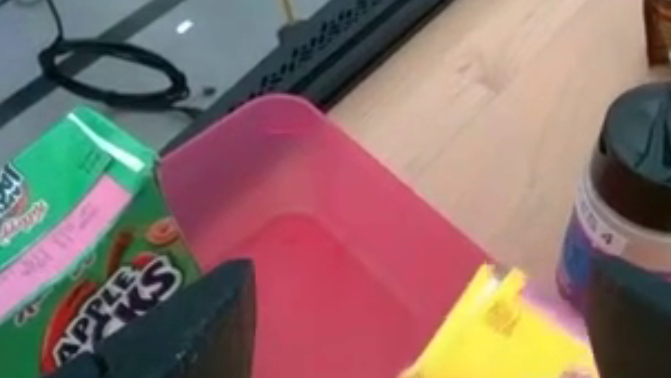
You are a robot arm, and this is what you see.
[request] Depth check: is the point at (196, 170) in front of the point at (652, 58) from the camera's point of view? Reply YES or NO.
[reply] YES
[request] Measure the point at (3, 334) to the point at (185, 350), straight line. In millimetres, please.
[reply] 137 millimeters
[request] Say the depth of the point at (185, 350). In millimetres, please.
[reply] 76 millimeters
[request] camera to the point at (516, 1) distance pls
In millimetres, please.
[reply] 419 millimeters
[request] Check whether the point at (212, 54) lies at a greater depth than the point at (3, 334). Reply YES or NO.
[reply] YES
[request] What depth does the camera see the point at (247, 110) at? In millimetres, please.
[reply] 290 millimeters
